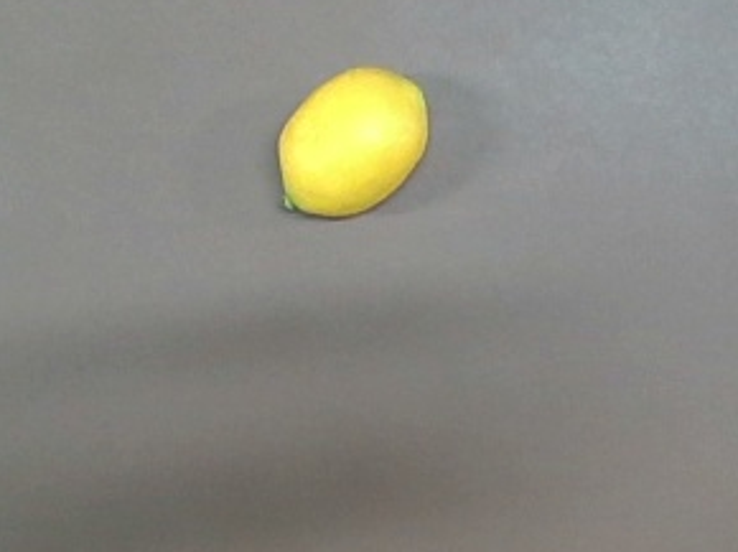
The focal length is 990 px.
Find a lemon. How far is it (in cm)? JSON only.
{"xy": [360, 136], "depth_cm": 47.6}
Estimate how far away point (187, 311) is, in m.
0.55
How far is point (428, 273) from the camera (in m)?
0.55
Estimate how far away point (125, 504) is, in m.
0.57
